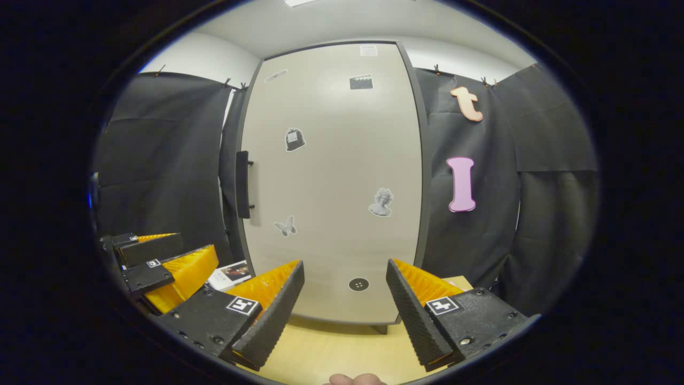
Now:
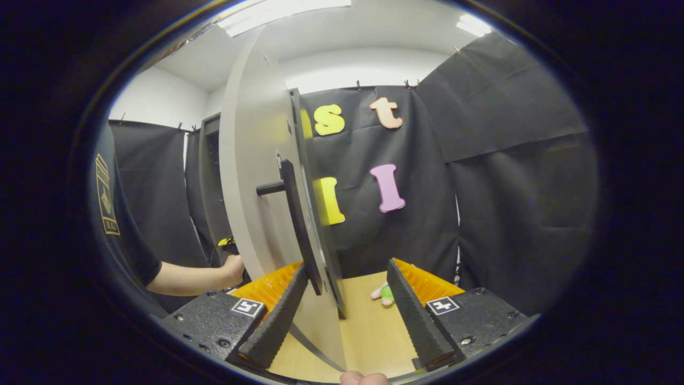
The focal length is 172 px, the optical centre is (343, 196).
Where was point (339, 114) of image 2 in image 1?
hidden
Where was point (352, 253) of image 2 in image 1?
hidden
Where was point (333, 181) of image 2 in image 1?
hidden
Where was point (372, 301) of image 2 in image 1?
hidden
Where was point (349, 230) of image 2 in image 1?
hidden
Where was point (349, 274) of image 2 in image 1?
hidden
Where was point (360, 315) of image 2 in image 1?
hidden
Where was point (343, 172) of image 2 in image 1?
hidden
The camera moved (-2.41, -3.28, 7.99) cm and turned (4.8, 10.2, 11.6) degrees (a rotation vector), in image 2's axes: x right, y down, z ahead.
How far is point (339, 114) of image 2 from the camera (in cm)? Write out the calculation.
Same point in image 1: hidden, so can't triangulate
Estimated depth ≈ 106.9 cm
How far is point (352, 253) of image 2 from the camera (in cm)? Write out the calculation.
Same point in image 1: hidden, so can't triangulate
Estimated depth ≈ 92.1 cm
